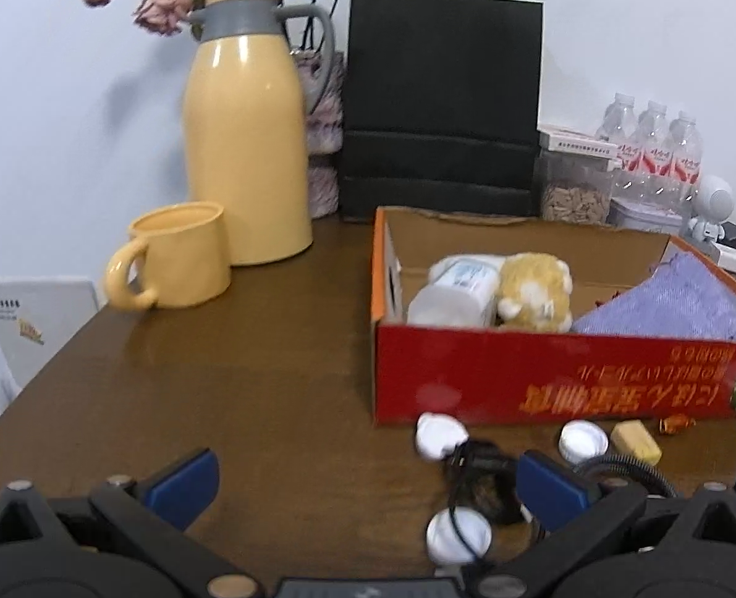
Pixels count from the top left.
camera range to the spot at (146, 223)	0.421 m
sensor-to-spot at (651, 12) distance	0.529 m
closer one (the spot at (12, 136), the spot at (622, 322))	The spot at (622, 322)
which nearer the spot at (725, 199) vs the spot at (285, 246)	The spot at (285, 246)
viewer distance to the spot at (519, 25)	0.488 m
